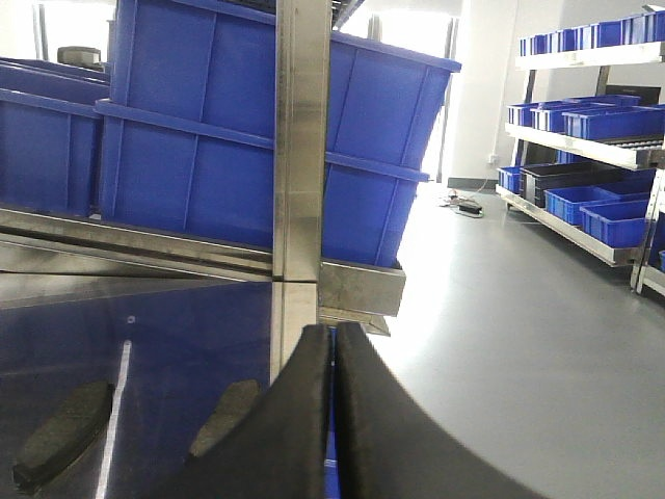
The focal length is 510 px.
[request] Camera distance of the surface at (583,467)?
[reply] 1.65 m
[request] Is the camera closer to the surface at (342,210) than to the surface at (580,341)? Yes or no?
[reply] Yes
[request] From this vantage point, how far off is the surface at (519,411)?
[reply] 1.91 m
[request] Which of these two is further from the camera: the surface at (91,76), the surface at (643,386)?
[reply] The surface at (643,386)
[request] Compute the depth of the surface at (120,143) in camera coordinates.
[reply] 0.71 m
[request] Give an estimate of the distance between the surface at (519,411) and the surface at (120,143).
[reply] 1.74 m
